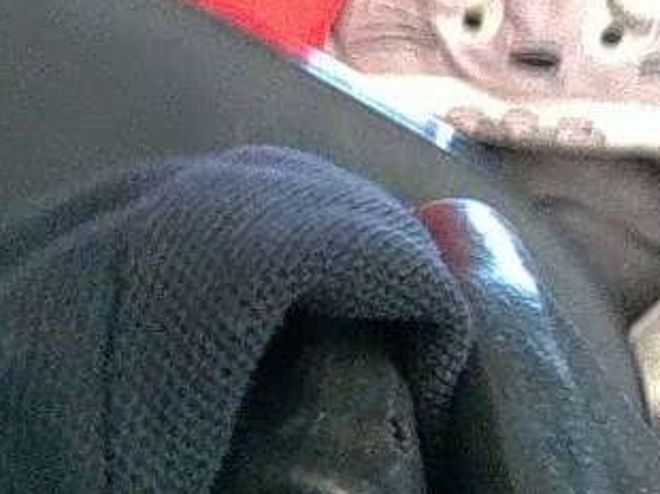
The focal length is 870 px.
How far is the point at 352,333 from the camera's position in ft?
0.22

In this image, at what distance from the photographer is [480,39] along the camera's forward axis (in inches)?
30.57

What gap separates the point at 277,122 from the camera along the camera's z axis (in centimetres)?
33.4

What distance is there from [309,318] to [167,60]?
27.9 cm

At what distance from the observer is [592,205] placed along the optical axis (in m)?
0.86

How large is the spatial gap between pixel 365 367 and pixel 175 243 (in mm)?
17

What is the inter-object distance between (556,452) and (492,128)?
0.79 metres

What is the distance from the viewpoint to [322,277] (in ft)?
0.20

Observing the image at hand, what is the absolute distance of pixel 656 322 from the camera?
848mm

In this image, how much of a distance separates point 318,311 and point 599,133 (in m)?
0.80

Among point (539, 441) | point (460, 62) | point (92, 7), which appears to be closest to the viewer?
point (539, 441)

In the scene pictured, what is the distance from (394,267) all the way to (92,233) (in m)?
0.02

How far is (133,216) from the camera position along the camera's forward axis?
0.07 m

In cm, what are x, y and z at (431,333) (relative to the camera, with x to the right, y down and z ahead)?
(0.7, 0.6, 6.6)

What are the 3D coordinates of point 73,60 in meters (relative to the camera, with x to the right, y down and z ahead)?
(-0.099, -0.072, 0.320)

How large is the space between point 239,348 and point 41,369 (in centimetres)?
1.5

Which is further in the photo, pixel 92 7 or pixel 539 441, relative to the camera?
pixel 92 7

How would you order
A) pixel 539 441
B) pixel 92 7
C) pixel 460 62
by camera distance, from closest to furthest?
pixel 539 441 → pixel 92 7 → pixel 460 62

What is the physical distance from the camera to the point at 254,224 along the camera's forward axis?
6.3 cm

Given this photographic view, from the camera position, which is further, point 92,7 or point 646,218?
point 646,218

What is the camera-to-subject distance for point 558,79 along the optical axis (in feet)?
2.58

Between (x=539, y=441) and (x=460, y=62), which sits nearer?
(x=539, y=441)

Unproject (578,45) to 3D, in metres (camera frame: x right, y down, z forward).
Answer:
(0.216, -0.177, 0.765)
